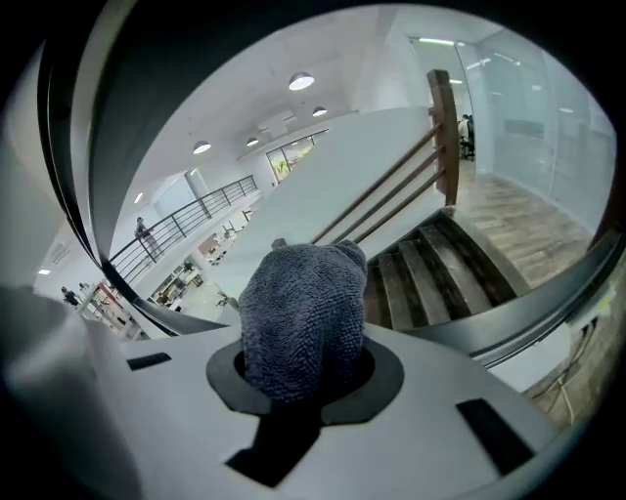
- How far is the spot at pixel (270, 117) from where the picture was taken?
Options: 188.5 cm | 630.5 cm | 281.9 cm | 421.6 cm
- 421.6 cm
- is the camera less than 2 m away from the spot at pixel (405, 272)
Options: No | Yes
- Yes
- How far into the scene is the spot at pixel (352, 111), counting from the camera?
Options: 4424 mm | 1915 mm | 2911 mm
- 4424 mm
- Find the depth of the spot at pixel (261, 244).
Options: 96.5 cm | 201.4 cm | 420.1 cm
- 201.4 cm
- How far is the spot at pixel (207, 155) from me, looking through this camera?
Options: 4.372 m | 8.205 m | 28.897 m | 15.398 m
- 4.372 m
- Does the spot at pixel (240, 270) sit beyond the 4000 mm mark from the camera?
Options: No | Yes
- No
